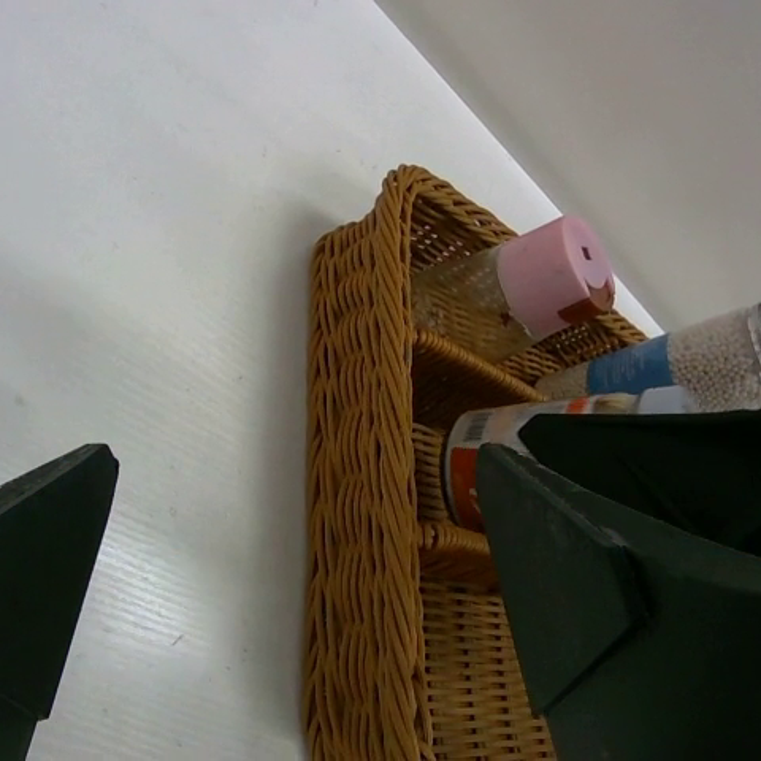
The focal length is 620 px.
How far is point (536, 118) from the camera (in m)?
0.557
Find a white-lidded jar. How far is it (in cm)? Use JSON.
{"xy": [752, 357], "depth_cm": 32.2}
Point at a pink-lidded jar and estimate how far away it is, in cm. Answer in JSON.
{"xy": [498, 300], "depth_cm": 28.0}
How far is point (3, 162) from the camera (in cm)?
23.4
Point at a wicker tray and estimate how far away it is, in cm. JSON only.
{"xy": [413, 674], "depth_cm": 20.7}
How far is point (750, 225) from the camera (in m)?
0.592
